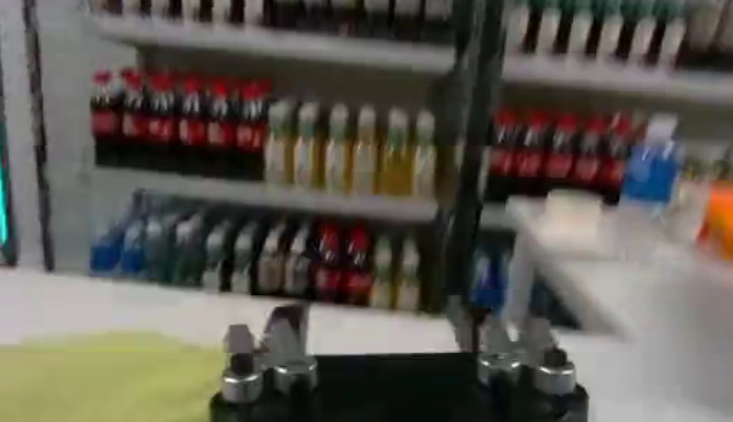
the spot at pixel 329,36 distance from lens (centimetres) = 113
the spot at pixel 602,68 distance from viewpoint (centimetres) = 112
the spot at pixel 730,366 depth from viewpoint (centimetres) = 43
the spot at pixel 416,262 range from camera (centimetres) = 121
lens-to-spot at pixel 323,29 distance (centimetres) = 115
nearer to lens (the spot at pixel 663,95 / the spot at pixel 236,136) = spot at pixel 236,136
point-to-point distance the spot at pixel 416,262–the spot at pixel 236,136 (centimetres) = 54
